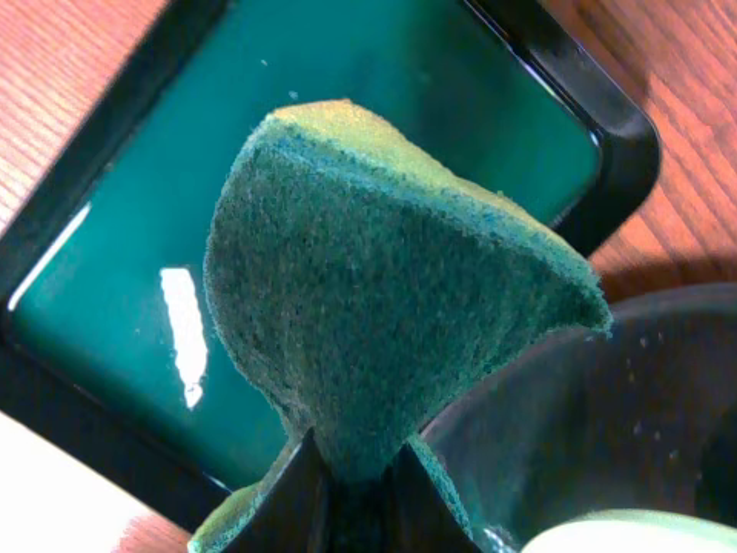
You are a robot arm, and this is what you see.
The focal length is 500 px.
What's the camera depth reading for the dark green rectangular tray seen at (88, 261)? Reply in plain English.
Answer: I'd say 9.2 inches.
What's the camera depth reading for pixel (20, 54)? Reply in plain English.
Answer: I'd say 8.3 inches.
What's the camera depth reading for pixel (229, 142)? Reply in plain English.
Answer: I'd say 8.9 inches.
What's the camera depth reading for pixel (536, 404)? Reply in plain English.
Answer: I'd say 10.6 inches.
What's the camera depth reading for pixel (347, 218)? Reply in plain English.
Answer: I'd say 2.9 inches.
